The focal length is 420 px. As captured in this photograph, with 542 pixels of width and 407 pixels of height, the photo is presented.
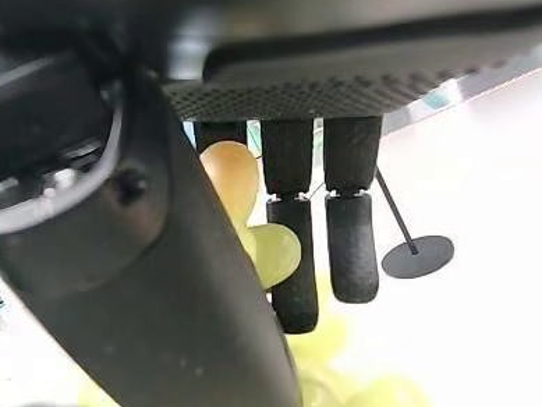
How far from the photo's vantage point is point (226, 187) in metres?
0.12

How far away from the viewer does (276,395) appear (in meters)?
0.07

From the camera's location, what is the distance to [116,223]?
0.162 ft

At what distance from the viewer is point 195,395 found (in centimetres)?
6.5

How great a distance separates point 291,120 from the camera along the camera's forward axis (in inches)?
5.07

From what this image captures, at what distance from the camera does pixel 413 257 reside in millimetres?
1507

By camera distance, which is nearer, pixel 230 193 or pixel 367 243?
pixel 230 193

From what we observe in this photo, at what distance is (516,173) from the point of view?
5.671 feet

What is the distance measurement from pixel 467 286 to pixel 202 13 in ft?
4.46

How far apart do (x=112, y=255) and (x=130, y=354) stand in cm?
1.7

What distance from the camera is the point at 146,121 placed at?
0.175 feet

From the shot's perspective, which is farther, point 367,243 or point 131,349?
point 367,243

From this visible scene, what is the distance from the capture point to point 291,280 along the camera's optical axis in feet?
0.45

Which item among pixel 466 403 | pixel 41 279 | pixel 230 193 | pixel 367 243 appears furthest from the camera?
pixel 466 403

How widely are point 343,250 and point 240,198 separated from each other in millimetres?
47

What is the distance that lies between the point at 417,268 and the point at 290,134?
4.607ft

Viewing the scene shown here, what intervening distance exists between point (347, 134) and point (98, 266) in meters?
0.10

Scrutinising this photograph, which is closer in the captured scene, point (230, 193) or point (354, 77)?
point (354, 77)

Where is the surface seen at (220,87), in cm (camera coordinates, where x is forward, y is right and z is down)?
(6.9, -0.8, -1.9)

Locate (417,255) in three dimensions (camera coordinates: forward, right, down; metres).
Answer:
(1.504, 0.504, 0.184)

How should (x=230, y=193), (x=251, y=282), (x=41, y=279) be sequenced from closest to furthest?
(x=41, y=279)
(x=251, y=282)
(x=230, y=193)

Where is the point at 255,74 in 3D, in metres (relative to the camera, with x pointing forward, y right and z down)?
(0.063, -0.003, -0.019)
